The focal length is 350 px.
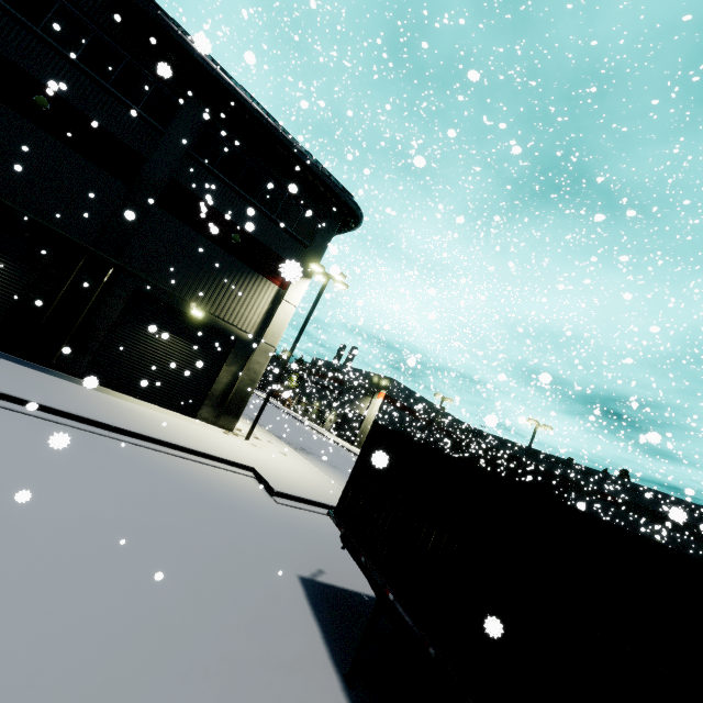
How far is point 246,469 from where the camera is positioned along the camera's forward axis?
13227 mm

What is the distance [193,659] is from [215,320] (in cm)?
1476

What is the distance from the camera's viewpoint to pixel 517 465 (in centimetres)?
4347

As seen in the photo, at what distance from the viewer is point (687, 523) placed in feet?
127

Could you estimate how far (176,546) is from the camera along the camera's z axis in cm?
650

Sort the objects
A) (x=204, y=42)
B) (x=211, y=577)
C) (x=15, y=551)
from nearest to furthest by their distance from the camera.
(x=204, y=42) < (x=15, y=551) < (x=211, y=577)

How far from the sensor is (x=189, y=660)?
4273mm

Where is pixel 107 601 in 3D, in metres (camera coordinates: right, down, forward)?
(-3.18, 3.25, 4.57)

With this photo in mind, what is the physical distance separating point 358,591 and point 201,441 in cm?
840

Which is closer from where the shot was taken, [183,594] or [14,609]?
[14,609]

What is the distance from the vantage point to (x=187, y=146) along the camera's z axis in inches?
611

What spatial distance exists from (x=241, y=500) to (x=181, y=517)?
2756mm

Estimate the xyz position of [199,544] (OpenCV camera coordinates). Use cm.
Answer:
(-300, 380, 693)

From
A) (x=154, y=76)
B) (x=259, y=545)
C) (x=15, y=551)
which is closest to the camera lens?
(x=15, y=551)

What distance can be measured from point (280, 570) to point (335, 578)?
70.7 inches

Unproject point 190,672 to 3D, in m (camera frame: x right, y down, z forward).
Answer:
(-1.89, 3.77, 4.12)

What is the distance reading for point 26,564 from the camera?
456 centimetres

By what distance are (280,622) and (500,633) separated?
3.91m

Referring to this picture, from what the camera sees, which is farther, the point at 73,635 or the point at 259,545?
the point at 259,545

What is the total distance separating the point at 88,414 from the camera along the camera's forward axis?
34.2 ft

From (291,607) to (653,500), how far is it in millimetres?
52473

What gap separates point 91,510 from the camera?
638 cm

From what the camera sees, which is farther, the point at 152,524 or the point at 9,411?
the point at 9,411
